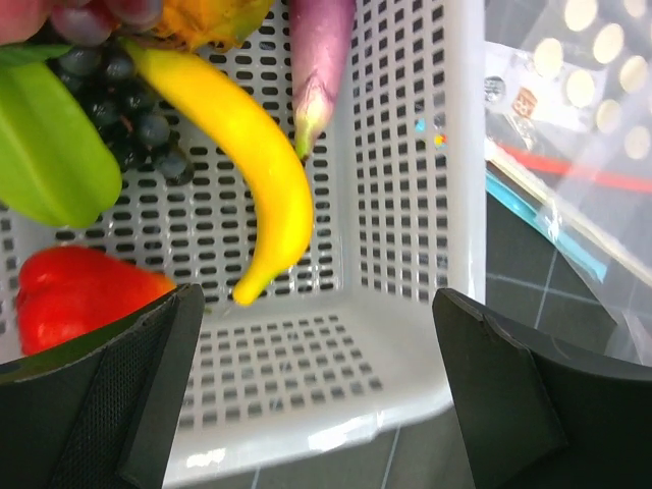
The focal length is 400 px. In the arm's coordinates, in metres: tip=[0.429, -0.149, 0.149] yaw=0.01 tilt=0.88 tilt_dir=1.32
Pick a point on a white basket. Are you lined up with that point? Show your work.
White basket: at (408, 204)
Spot straight below the gripper: (271, 271)
Error right in the image: about 0.071 m
Error up in the image: about 0.039 m
Image right, in the arm's axes = (cos(yaw), sin(yaw)) = (cos(0.01), sin(0.01)) = (1.000, 0.010)
Image up, in the arm's axes = (-sin(yaw), cos(yaw)) = (-0.010, 1.000)
Move = error right * image right + error up * image up = 0.071 * (1.000, 0.010) + 0.039 * (-0.010, 1.000) = (0.071, 0.040) m
New position = tip + move = (0.429, -0.149) + (0.071, 0.040) = (0.500, -0.109) m
Length of the move = sqrt(0.071^2 + 0.040^2) = 0.081 m
Lined up (within 0.02 m)? 0.081 >= 0.02, so no
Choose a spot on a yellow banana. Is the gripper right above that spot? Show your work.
Yellow banana: at (245, 153)
Spot straight below the gripper: (271, 271)
Error right in the image: about -0.017 m
Error up in the image: about 0.067 m
Image right, in the arm's axes = (cos(yaw), sin(yaw)) = (cos(0.01), sin(0.01)) = (1.000, 0.010)
Image up, in the arm's axes = (-sin(yaw), cos(yaw)) = (-0.010, 1.000)
Move = error right * image right + error up * image up = -0.017 * (1.000, 0.010) + 0.067 * (-0.010, 1.000) = (-0.018, 0.067) m
New position = tip + move = (0.429, -0.149) + (-0.018, 0.067) = (0.411, -0.082) m
Length of the move = sqrt((-0.018)^2 + 0.067^2) = 0.069 m
Lined up (within 0.02 m)? 0.069 >= 0.02, so no
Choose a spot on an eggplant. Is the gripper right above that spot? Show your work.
Eggplant: at (321, 61)
Spot straight below the gripper: (271, 271)
Error right in the image: about 0.026 m
Error up in the image: about 0.122 m
Image right, in the arm's axes = (cos(yaw), sin(yaw)) = (cos(0.01), sin(0.01)) = (1.000, 0.010)
Image up, in the arm's axes = (-sin(yaw), cos(yaw)) = (-0.010, 1.000)
Move = error right * image right + error up * image up = 0.026 * (1.000, 0.010) + 0.122 * (-0.010, 1.000) = (0.025, 0.122) m
New position = tip + move = (0.429, -0.149) + (0.025, 0.122) = (0.454, -0.027) m
Length of the move = sqrt(0.025^2 + 0.122^2) = 0.125 m
Lined up (within 0.02 m)? 0.125 >= 0.02, so no
